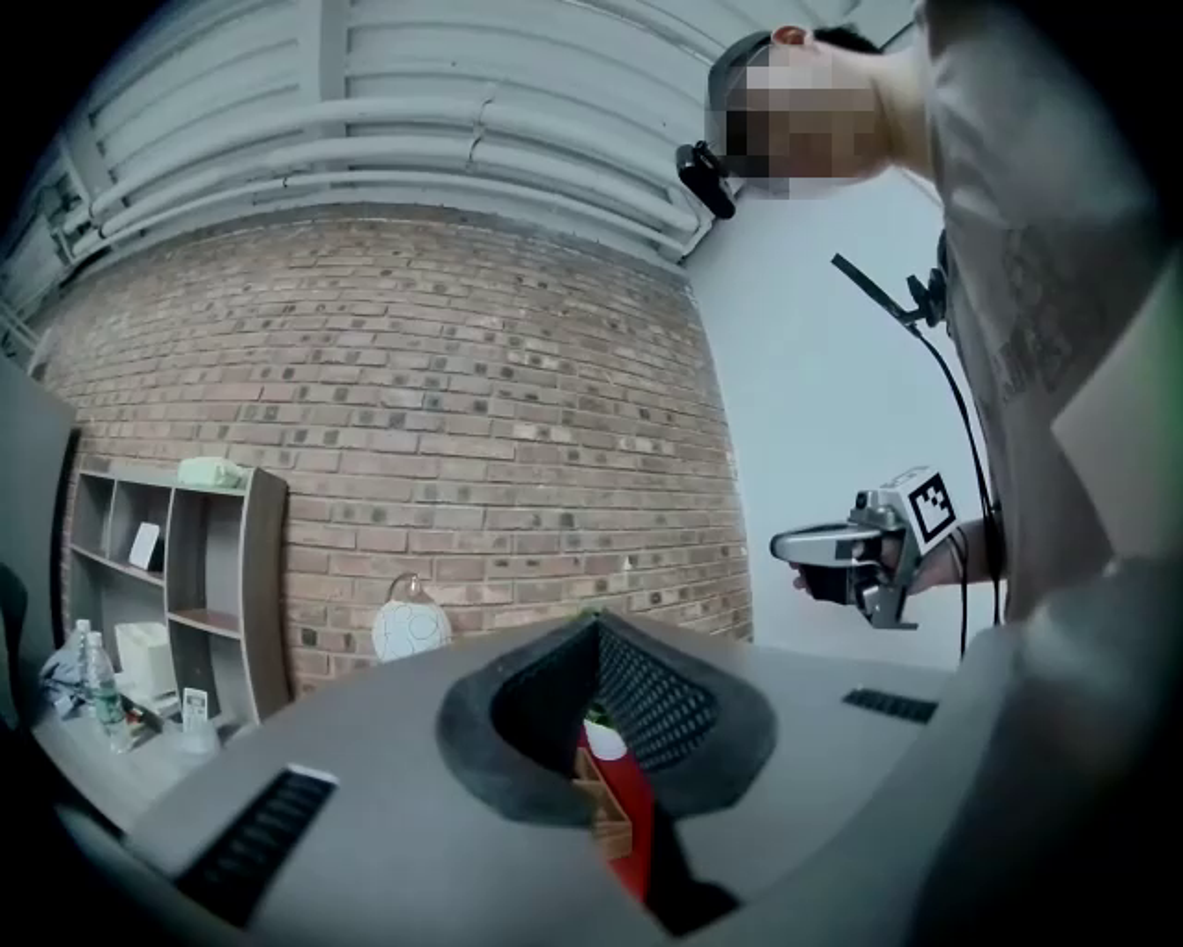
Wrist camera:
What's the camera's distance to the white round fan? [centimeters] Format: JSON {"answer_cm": 35.3}
